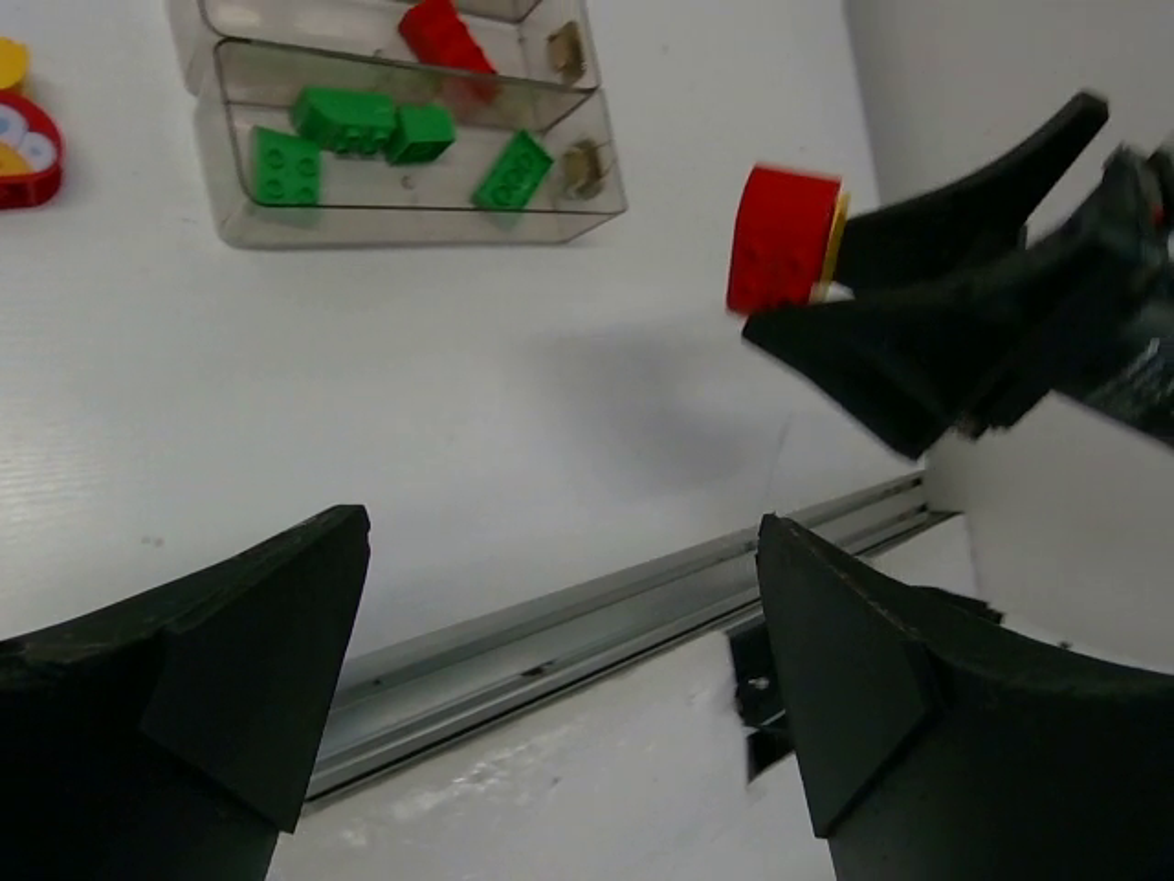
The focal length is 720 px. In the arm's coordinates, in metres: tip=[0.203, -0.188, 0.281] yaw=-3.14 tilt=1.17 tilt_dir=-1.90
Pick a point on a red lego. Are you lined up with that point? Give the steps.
Red lego: at (789, 210)
Going straight down, the gripper lands at: (244, 551)
Offset right in the picture ≈ 0.109 m
Offset up in the picture ≈ 0.115 m
Picture right, in the arm's axes = (cos(yaw), sin(yaw)) = (cos(-3.14), sin(-3.14)) = (-1.000, -0.002)
Picture up, in the arm's axes = (-sin(yaw), cos(yaw)) = (0.002, -1.000)
Move = offset right * picture right + offset up * picture up = 0.109 * (-1.000, -0.002) + 0.115 * (0.002, -1.000) = (-0.109, -0.115) m
Target = tip + move = (0.203, -0.188) + (-0.109, -0.115) = (0.094, -0.303) m
Length of the move = sqrt((-0.109)^2 + (-0.115)^2) = 0.158 m
Lined up (within 0.02 m)? 0.158 >= 0.02, so no
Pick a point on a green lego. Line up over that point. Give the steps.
Green lego: at (523, 164)
Going straight down, the gripper lands at: (244, 551)
Offset right in the picture ≈ 0.144 m
Offset up in the picture ≈ 0.256 m
Picture right, in the arm's axes = (cos(yaw), sin(yaw)) = (cos(-3.14), sin(-3.14)) = (-1.000, -0.002)
Picture up, in the arm's axes = (-sin(yaw), cos(yaw)) = (0.002, -1.000)
Move = offset right * picture right + offset up * picture up = 0.144 * (-1.000, -0.002) + 0.256 * (0.002, -1.000) = (-0.143, -0.256) m
Target = tip + move = (0.203, -0.188) + (-0.143, -0.256) = (0.060, -0.444) m
Length of the move = sqrt((-0.143)^2 + (-0.256)^2) = 0.293 m
Lined up already (within 0.02 m)? 0.293 >= 0.02, so no
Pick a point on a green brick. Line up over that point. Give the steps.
Green brick: at (287, 160)
Going straight down, the gripper lands at: (244, 551)
Offset right in the picture ≈ -0.003 m
Offset up in the picture ≈ 0.199 m
Picture right, in the arm's axes = (cos(yaw), sin(yaw)) = (cos(-3.14), sin(-3.14)) = (-1.000, -0.002)
Picture up, in the arm's axes = (-sin(yaw), cos(yaw)) = (0.002, -1.000)
Move = offset right * picture right + offset up * picture up = -0.003 * (-1.000, -0.002) + 0.199 * (0.002, -1.000) = (0.003, -0.199) m
Target = tip + move = (0.203, -0.188) + (0.003, -0.199) = (0.206, -0.387) m
Length of the move = sqrt(0.003^2 + (-0.199)^2) = 0.199 m
Lined up already (within 0.02 m)? 0.199 >= 0.02, so no
